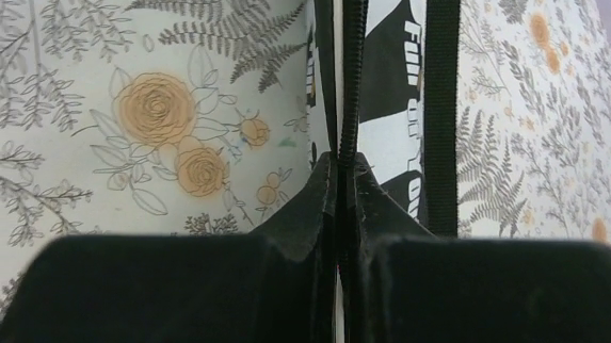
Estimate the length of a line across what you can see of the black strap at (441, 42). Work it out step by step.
True size ≈ 1.5 cm
Endpoints: (426, 42), (457, 43)
Size in pixels = √((457 − 426)² + (43 − 42)²) = 31 px
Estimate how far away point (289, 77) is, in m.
0.273
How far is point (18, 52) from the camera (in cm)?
18.8
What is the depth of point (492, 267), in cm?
3.2
